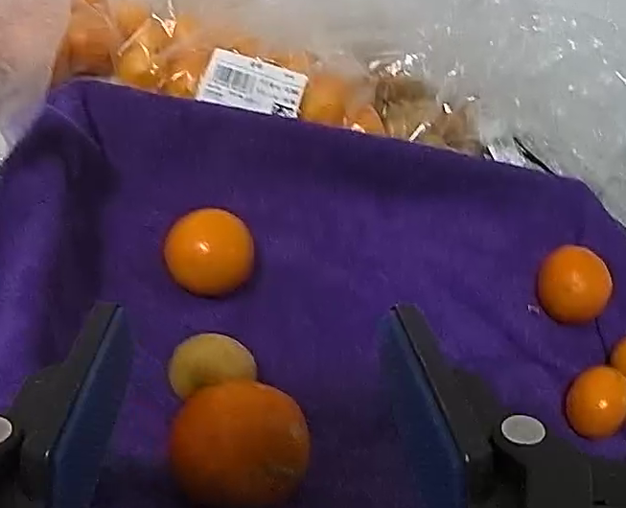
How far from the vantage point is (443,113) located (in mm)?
365

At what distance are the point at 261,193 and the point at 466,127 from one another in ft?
0.510

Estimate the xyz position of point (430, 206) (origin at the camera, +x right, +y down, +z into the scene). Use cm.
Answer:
(6.7, -2.6, 32.9)

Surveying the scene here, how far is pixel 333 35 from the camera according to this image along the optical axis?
14.39 inches

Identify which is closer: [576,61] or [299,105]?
[299,105]

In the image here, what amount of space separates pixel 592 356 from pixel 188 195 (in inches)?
8.84

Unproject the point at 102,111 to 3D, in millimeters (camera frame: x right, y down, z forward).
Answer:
(-95, -63, 248)

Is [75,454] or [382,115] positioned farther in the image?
[382,115]

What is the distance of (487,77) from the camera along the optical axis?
392mm

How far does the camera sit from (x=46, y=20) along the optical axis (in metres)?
0.253

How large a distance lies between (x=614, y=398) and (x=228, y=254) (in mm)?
179

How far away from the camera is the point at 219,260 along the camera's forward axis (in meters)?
0.216

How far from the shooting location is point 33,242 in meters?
0.172

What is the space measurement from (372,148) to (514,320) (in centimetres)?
11.7

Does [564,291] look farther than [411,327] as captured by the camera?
Yes

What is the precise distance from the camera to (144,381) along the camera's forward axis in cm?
18.2

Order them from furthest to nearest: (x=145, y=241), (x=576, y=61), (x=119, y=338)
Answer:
(x=576, y=61) > (x=145, y=241) > (x=119, y=338)

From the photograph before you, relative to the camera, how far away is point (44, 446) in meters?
0.072

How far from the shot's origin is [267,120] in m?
0.284

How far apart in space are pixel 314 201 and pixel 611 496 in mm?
240

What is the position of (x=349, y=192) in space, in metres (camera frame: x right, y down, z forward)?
(0.019, -0.032, 0.308)

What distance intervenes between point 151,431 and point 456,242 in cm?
20.7

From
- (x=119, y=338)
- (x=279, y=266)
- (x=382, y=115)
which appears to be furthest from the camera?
(x=382, y=115)
